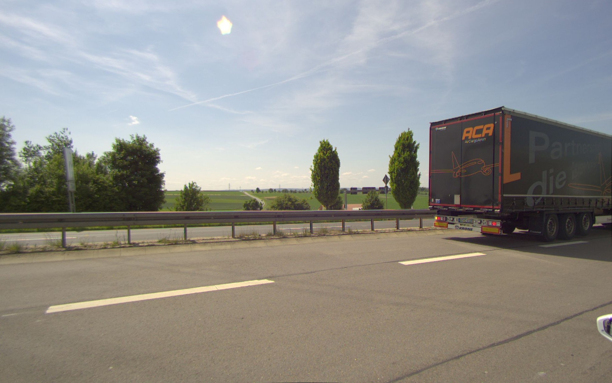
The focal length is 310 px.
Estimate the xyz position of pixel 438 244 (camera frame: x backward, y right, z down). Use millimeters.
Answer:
(-9191, 3809, 1410)

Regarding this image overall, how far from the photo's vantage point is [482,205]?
31.3 ft

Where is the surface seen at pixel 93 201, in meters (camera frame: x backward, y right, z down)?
(-30.67, -20.97, 0.69)

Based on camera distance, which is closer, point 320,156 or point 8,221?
point 8,221

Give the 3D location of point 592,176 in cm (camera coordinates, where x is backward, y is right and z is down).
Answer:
(-1225, 1109, -67)

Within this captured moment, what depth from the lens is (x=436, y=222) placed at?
1119 cm

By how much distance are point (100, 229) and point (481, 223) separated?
49.5 ft

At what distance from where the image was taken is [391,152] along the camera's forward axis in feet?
118

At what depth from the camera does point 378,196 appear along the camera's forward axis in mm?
55257

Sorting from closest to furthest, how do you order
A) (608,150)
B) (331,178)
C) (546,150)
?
1. (546,150)
2. (608,150)
3. (331,178)

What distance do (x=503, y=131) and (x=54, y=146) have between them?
43647 millimetres

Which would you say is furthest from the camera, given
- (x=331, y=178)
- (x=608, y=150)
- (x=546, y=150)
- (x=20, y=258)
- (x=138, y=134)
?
(x=138, y=134)

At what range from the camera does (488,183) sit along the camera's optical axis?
932cm

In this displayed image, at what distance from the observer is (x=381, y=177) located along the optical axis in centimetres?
2531

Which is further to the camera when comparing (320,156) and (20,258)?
(320,156)

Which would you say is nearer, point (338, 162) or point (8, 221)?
point (8, 221)

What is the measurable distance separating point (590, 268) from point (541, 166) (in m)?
4.54

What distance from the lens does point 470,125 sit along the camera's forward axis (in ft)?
32.4

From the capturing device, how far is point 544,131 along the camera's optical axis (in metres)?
10.4

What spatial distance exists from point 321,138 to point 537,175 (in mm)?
22248

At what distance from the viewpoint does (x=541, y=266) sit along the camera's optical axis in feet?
22.0

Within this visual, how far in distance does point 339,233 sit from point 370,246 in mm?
1712

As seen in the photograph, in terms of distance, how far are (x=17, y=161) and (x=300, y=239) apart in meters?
35.6
